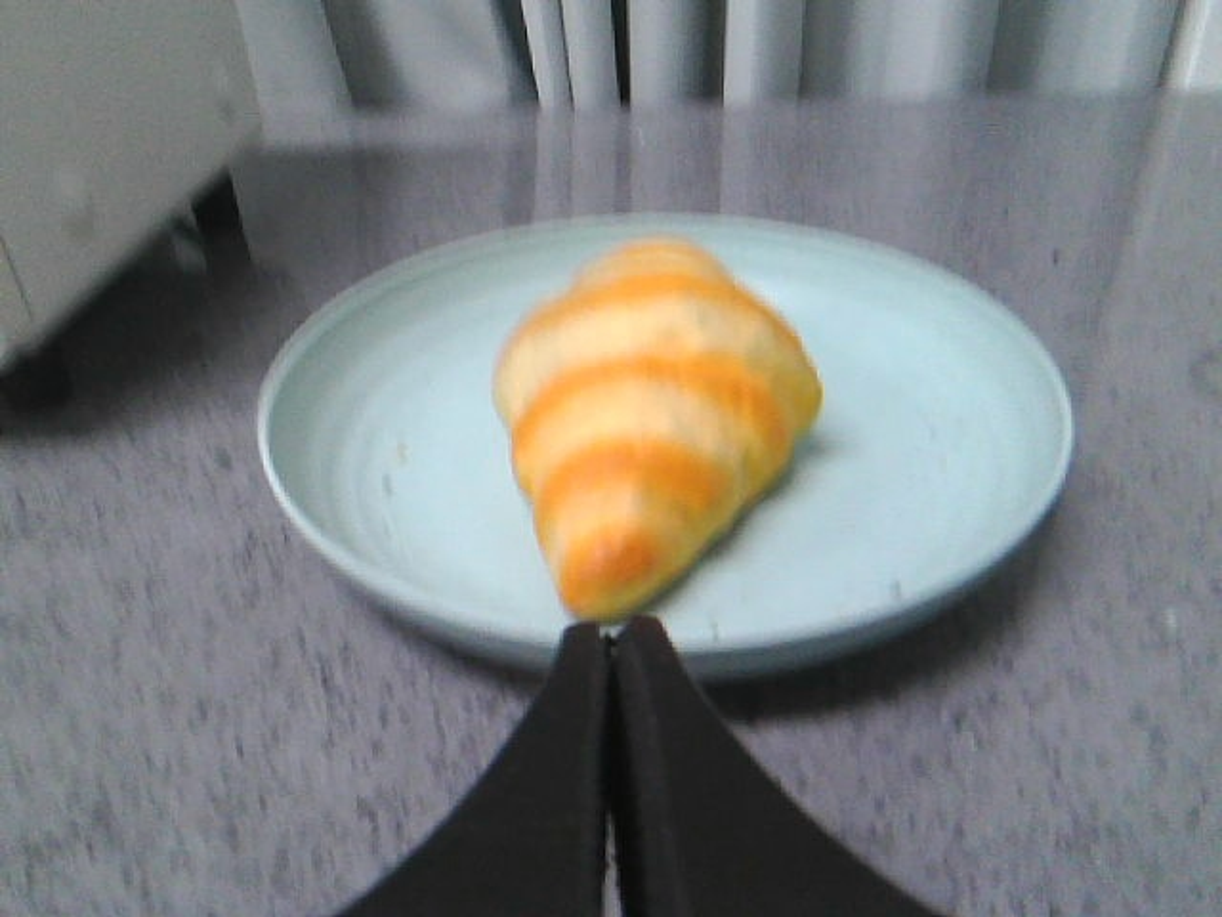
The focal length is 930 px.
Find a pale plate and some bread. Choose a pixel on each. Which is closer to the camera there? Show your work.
Pale plate: at (930, 467), depth ≈ 24.5 cm
Bread: at (655, 392), depth ≈ 21.1 cm
Compare the depths: 21.1 < 24.5
Closer: bread
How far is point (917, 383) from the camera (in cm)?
27.4
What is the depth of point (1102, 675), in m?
0.19
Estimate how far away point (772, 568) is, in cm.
21.7
